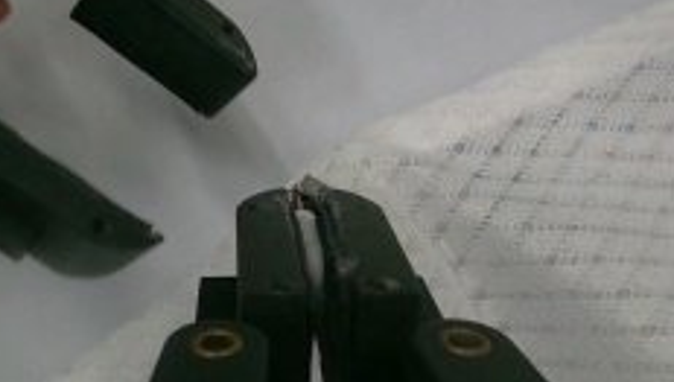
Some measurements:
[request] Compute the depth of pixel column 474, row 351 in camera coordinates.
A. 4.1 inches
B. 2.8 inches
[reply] B.
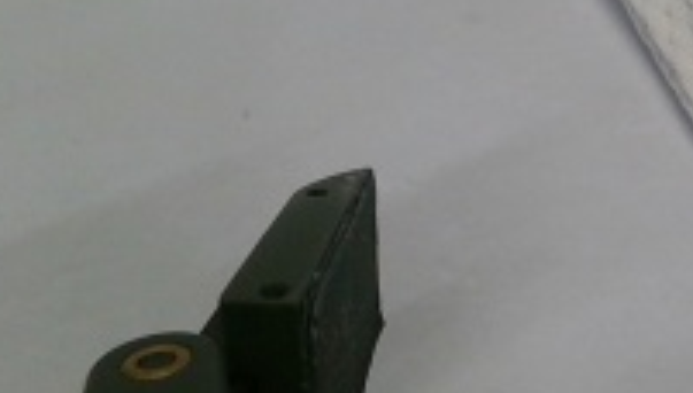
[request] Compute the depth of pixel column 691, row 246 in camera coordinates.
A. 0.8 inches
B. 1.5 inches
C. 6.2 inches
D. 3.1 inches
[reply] C.
